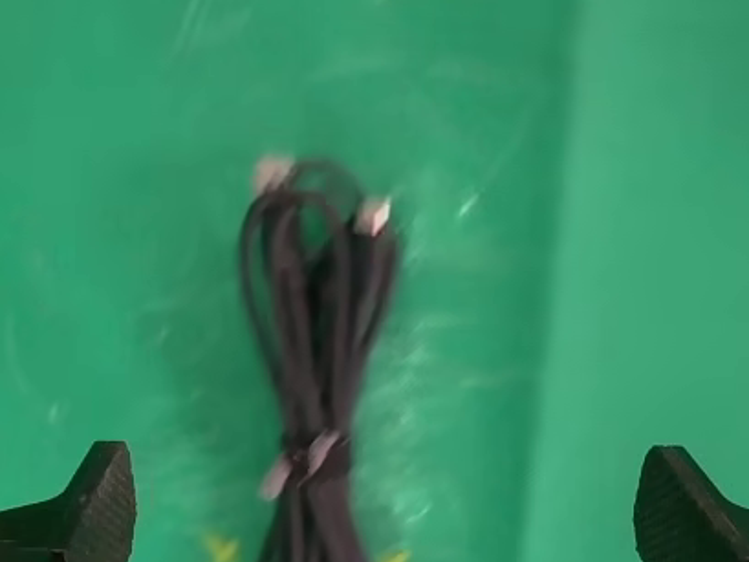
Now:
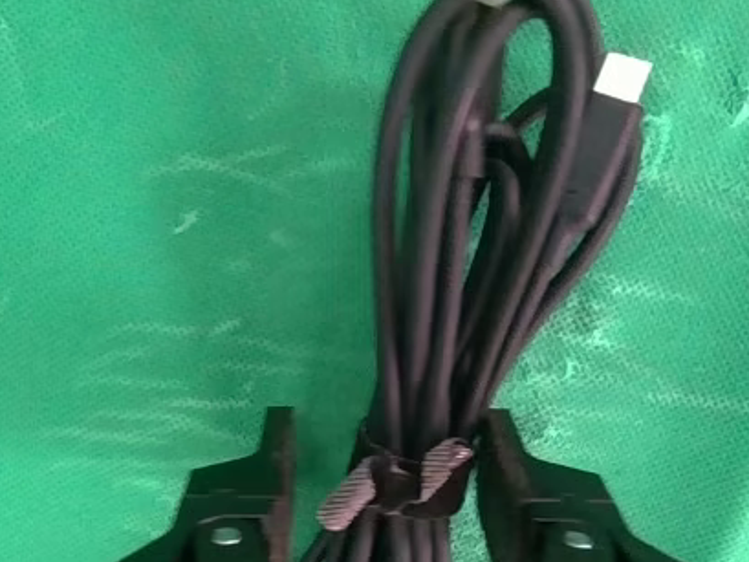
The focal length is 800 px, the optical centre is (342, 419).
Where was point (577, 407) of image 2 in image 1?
[415, 393]
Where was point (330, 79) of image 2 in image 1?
[224, 237]
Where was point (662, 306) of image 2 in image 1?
[449, 323]
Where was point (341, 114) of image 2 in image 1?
[234, 254]
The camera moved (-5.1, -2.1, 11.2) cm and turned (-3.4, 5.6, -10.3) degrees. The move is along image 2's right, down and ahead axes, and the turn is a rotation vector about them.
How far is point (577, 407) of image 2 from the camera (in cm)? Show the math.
Same point in image 1: (415, 393)
Lens distortion: small
With the camera's turn undone = (415, 393) rotated by (3.4, -5.6, 10.3) degrees = (345, 352)
Shift in x = 345 − 577 = -232 px
Pixels from centre = 345 − 342 = 3 px
Depth = (focal length × move right − pixels from centre × move ahead) ÷ shift = (800 × (-5.1) − 3 × 11.2) ÷ (-232) = (-4080 − 33.6) ÷ (-232) = -4113.6 ÷ (-232) = 17.7 cm
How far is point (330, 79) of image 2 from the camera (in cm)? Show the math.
Same point in image 1: (224, 237)
Lens distortion: small
With the camera's turn undone = (224, 237) rotated by (3.4, -5.6, 10.3) degrees = (181, 157)
Shift in x = 181 − 330 = -149 px
Pixels from centre = 181 − 342 = -161 px
Depth = (focal length × move right − pixels from centre × move ahead) ÷ shift = (800 × (-5.1) − (-161) × 11.2) ÷ (-149) = (-4080 − (-1803.2)) ÷ (-149) = -2276.8 ÷ (-149) = 15.3 cm
